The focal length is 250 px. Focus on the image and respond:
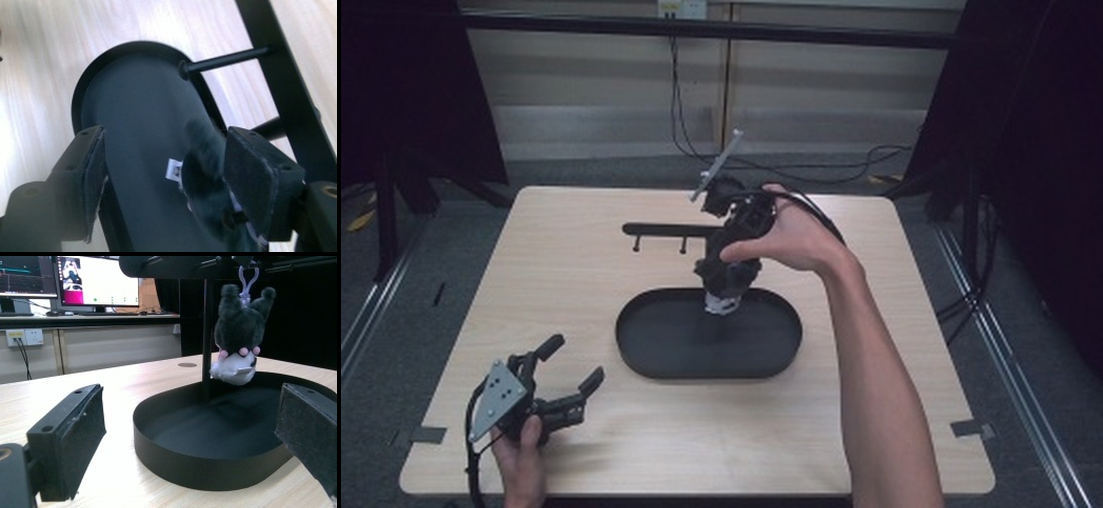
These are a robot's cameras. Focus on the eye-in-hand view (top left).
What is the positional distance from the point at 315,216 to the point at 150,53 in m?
0.27

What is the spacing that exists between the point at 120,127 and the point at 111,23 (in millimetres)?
138

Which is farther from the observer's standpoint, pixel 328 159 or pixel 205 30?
pixel 205 30

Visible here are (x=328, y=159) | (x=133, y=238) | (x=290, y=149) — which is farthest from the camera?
(x=290, y=149)

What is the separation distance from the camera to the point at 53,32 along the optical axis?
12.38 inches

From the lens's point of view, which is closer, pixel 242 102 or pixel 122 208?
pixel 122 208

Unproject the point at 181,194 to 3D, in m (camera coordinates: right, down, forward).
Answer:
(0.013, 0.076, 0.281)

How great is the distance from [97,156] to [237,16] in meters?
0.30

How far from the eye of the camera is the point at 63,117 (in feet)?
0.97

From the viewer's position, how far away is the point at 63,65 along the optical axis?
1.006ft

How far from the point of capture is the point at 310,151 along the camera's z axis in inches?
4.09

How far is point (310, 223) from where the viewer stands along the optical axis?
0.07 metres

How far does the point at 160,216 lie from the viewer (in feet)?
0.91

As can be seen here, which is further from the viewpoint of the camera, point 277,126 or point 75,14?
point 75,14

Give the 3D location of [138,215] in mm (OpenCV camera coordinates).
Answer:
(-34, 100, 277)

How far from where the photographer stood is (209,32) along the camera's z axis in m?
0.32

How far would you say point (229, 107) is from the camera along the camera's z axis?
30.3 centimetres

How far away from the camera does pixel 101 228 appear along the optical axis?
276 mm

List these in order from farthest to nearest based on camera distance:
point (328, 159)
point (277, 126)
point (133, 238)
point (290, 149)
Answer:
point (290, 149), point (133, 238), point (277, 126), point (328, 159)

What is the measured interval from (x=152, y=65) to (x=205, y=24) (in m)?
0.09

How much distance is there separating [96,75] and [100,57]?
0.03m

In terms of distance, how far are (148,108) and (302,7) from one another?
0.23 m

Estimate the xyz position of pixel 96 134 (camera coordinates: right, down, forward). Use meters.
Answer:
(-0.027, 0.003, 0.093)
